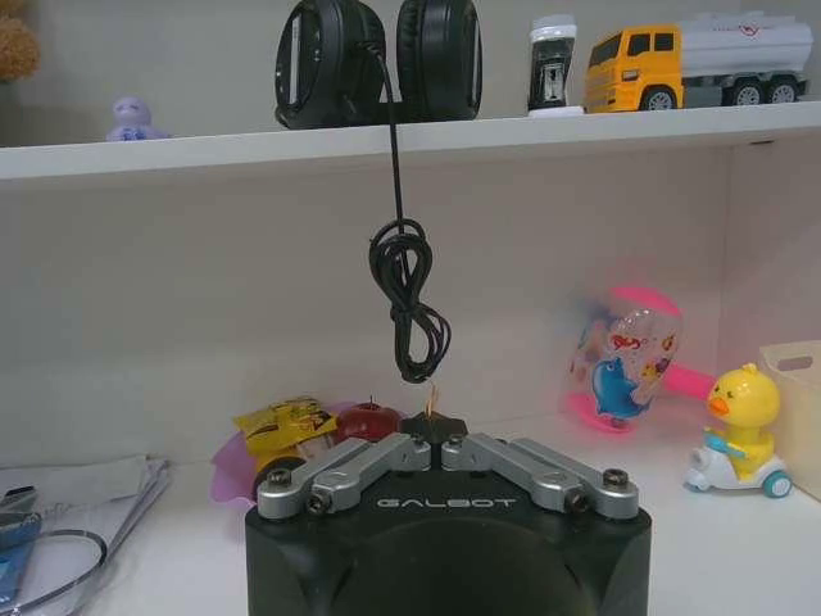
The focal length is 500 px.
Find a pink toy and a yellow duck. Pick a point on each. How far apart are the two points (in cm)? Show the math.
Pink toy: pixel (622, 367), depth ≈ 56.2 cm
Yellow duck: pixel (739, 430), depth ≈ 46.2 cm
Difference across the image ≈ 8.1 cm
Depth difference = 56.2 - 46.2 = 10.0 cm
Distance = √(difference across the image² + depth difference²) = √(8.1² + 10.0²) = 12.9 cm
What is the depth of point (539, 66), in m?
0.404
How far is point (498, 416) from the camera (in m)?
0.654
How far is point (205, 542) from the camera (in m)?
0.461
